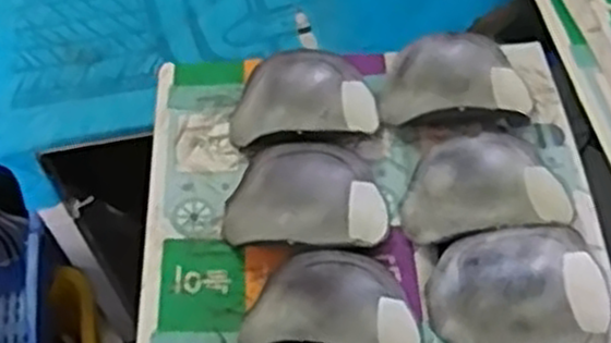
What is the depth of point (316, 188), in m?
0.701
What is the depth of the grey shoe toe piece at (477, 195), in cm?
70.2
